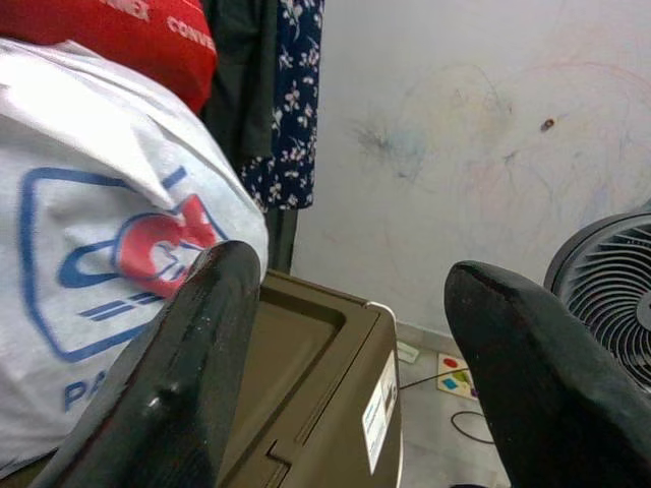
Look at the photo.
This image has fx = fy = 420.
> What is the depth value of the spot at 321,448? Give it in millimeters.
I'd estimate 239mm.
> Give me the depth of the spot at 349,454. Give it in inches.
10.7in.
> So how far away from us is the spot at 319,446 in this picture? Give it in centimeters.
The camera is 23.8cm from the spot at 319,446.
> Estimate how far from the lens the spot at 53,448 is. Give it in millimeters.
It's 219mm away.
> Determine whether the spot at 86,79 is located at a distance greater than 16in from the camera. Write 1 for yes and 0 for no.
0
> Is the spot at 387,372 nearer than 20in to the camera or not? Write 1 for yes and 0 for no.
1
